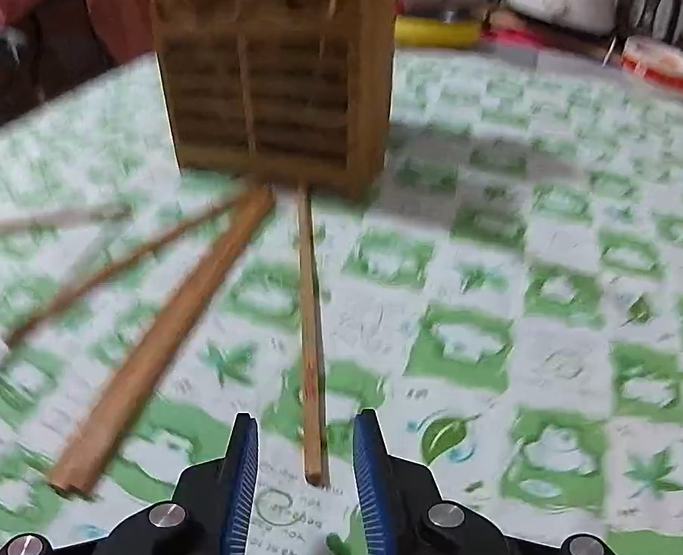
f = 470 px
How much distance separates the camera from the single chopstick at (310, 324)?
About 8 in.

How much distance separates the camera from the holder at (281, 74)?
About 10 in.

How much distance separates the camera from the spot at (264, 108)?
About 11 in.

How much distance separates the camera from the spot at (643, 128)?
About 16 in.

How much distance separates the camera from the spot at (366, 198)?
About 12 in.

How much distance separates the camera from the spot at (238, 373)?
About 8 in.

